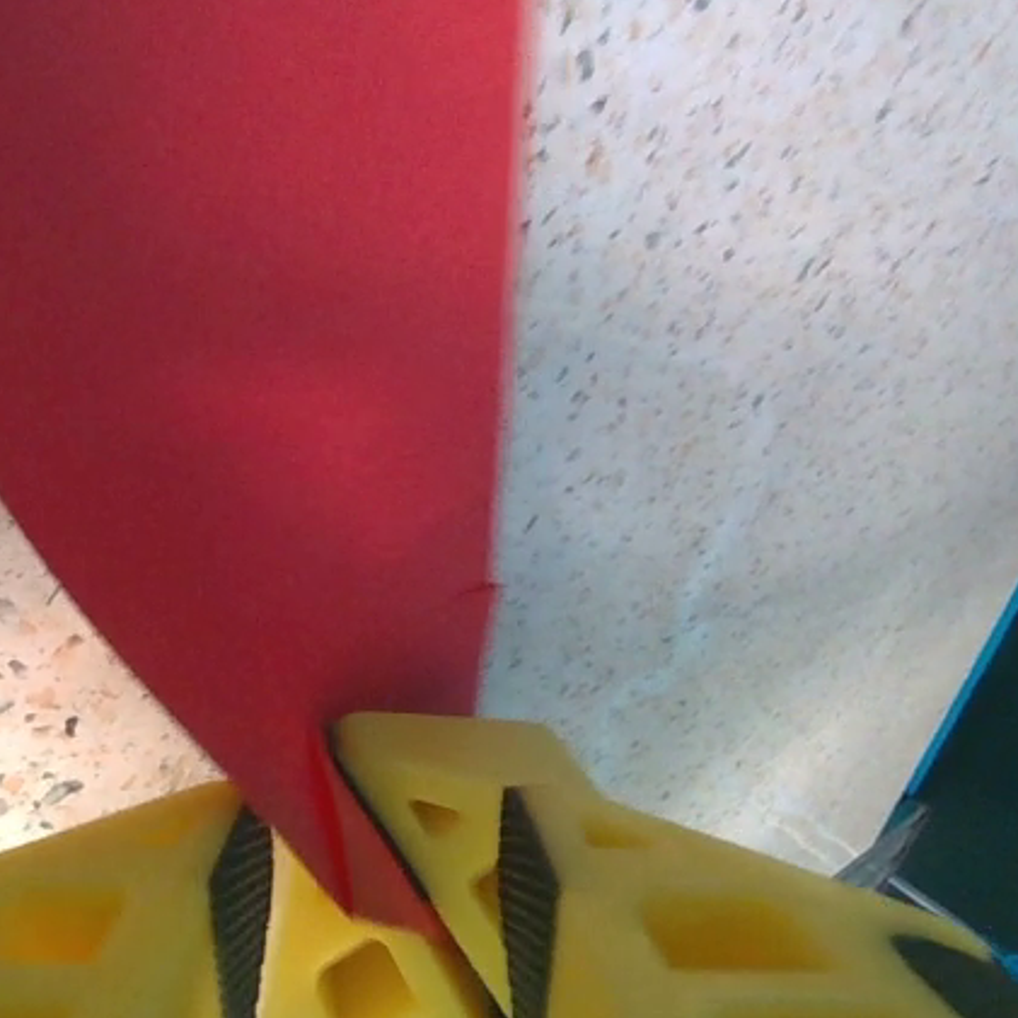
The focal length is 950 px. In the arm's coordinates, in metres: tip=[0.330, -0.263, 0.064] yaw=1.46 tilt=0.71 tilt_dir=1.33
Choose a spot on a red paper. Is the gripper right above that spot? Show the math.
Red paper: pixel (175, 155)
Where the gripper would land: (134, 573)
Offset right in the image ≈ 0.014 m
Offset up in the image ≈ 0.053 m
Image right, in the arm's axes = (cos(yaw), sin(yaw)) = (cos(1.46), sin(1.46)) = (0.111, 0.994)
Image up, in the arm's axes = (-sin(yaw), cos(yaw)) = (-0.994, 0.111)
Move = offset right · image right + offset up · image up = 0.014 · (0.111, 0.994) + 0.053 · (-0.994, 0.111) = (-0.051, 0.020) m
Goal = tip + move = (0.330, -0.263) + (-0.051, 0.020) = (0.279, -0.243) m
Distance to move = √((-0.051)² + 0.020²) = 0.055 m
Lined up (within 0.02 m)? 0.055 ≥ 0.02, so no
